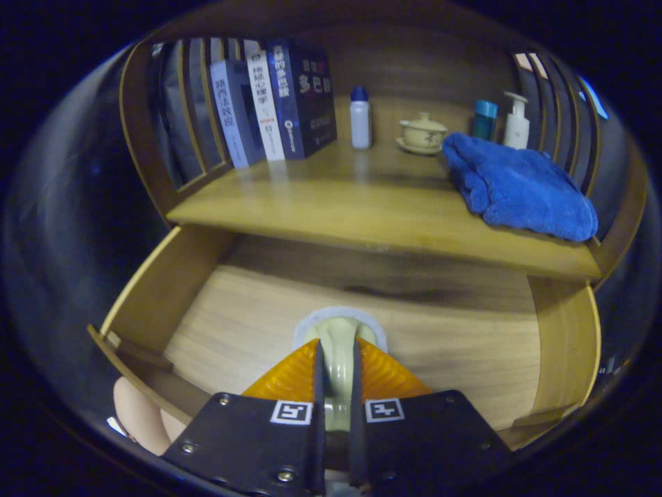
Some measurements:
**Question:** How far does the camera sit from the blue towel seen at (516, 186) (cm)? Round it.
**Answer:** Around 14 centimetres.

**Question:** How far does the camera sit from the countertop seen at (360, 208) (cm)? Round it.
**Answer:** Around 21 centimetres.

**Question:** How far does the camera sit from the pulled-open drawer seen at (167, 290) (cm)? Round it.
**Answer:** Around 24 centimetres.

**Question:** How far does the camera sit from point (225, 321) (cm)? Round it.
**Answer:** Around 25 centimetres.

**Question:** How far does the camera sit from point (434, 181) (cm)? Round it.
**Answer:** Around 25 centimetres.

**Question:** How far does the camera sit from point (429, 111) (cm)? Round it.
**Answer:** Around 33 centimetres.

